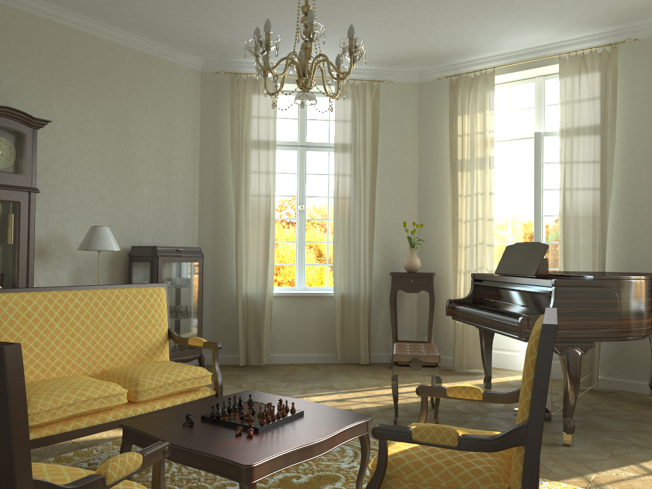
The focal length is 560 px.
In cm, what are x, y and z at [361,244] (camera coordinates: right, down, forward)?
(43, 0, 676)

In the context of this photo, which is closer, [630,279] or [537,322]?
[537,322]

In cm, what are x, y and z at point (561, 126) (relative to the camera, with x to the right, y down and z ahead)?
(245, -123, 587)

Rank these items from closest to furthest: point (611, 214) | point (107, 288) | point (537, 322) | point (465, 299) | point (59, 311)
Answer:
point (537, 322) → point (59, 311) → point (107, 288) → point (465, 299) → point (611, 214)

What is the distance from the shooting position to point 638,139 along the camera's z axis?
559 cm

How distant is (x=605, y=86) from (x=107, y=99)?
16.4ft

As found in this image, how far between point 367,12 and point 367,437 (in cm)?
402

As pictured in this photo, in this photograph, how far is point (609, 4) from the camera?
200 inches

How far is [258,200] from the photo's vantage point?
261 inches

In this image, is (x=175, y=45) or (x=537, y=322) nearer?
(x=537, y=322)

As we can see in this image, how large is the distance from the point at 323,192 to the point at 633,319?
4.11 m

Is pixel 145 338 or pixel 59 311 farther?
pixel 145 338

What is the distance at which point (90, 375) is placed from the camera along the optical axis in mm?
3542

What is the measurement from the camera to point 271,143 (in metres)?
6.67

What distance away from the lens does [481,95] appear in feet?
21.0

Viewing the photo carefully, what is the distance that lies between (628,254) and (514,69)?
2.37 m

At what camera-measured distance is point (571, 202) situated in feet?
18.9

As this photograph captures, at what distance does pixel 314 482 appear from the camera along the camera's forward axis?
3.22 meters

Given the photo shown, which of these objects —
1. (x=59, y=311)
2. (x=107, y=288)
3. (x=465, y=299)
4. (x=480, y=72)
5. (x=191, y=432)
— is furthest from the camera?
(x=480, y=72)

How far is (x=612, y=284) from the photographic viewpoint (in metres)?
3.94

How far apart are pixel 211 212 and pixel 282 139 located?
1.34 metres

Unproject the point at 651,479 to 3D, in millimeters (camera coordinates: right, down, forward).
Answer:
(1925, 1390, 3345)

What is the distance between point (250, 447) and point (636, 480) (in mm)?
2412
